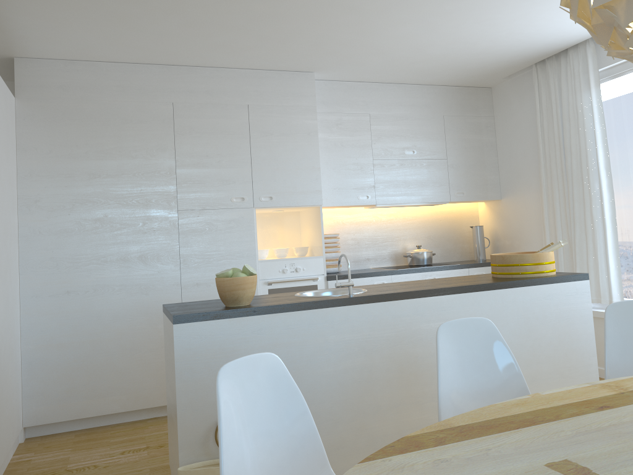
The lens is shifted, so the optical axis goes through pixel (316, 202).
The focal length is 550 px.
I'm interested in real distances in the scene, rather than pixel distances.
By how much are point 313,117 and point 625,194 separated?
2.56 meters

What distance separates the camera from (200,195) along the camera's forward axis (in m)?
4.30

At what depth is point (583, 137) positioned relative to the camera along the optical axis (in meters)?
4.43

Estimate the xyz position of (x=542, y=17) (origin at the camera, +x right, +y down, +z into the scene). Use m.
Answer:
(1.58, -1.30, 3.84)

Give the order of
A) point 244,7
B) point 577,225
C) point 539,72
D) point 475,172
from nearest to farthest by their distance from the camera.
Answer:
1. point 244,7
2. point 577,225
3. point 539,72
4. point 475,172

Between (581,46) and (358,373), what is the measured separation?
11.0 ft

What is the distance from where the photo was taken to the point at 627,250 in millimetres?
4282

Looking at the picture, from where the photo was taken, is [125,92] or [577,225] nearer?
[125,92]

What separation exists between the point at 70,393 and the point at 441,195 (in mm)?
3563

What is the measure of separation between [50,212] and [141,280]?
806 millimetres

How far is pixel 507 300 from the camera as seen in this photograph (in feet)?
9.96

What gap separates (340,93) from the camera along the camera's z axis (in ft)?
16.5

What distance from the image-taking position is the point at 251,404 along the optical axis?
162 centimetres

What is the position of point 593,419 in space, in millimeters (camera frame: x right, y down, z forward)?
(719, 562, 1419)

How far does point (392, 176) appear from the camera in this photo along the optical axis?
5.12 metres

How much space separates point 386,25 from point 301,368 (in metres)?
2.42

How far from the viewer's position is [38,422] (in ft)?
12.4

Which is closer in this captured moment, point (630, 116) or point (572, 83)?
point (630, 116)

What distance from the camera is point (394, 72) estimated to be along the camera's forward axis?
16.0ft

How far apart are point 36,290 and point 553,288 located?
341cm

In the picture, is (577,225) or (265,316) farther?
(577,225)

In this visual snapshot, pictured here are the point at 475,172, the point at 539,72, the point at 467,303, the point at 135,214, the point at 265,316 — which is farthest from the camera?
the point at 475,172

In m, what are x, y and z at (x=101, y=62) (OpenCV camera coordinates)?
(-1.63, -1.06, 4.14)
